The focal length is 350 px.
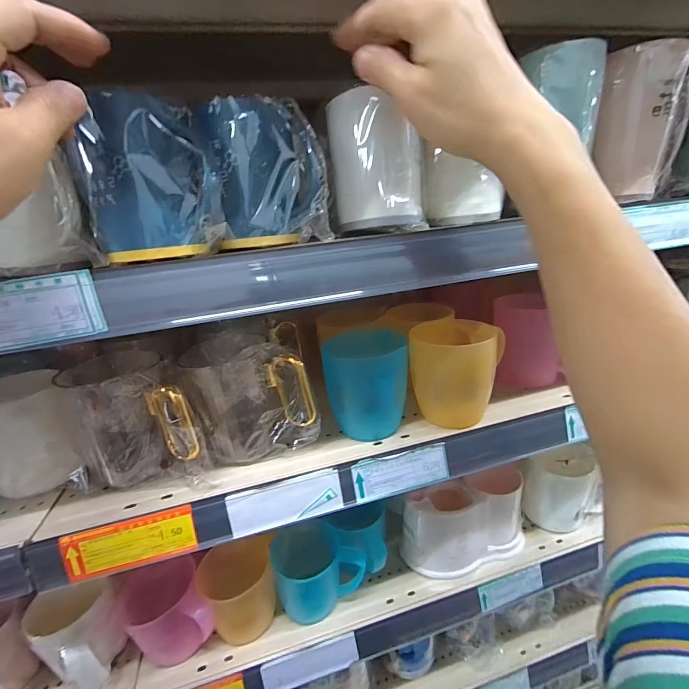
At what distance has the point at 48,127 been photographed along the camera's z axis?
176mm

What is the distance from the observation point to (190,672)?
0.41m

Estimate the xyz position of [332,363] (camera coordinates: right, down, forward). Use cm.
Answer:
(-1.2, 1.9, 34.3)

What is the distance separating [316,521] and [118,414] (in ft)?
0.97

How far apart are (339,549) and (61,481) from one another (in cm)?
32.2

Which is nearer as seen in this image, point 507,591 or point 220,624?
point 220,624

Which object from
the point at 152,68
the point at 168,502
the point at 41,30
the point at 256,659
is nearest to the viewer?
the point at 41,30

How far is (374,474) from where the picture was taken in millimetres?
336

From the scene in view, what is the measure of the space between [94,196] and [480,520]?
537 mm

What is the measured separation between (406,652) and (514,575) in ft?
0.90

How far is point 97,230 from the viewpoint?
0.25 m

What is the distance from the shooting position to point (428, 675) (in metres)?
0.59

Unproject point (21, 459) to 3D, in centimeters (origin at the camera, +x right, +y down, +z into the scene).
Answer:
(-28.4, 10.1, 30.8)

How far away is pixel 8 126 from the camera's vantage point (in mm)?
160

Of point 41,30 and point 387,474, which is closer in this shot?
point 41,30

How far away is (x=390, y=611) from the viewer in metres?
0.45

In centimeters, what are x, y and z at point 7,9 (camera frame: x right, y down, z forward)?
(-15.3, -15.2, 15.8)

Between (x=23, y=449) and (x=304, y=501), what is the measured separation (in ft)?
0.82

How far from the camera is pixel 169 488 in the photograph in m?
0.32

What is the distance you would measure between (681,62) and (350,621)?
68.9cm

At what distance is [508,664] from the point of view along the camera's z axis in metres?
0.62

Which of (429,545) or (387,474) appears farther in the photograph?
(429,545)

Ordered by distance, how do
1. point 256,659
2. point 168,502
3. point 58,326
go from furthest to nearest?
point 256,659
point 168,502
point 58,326
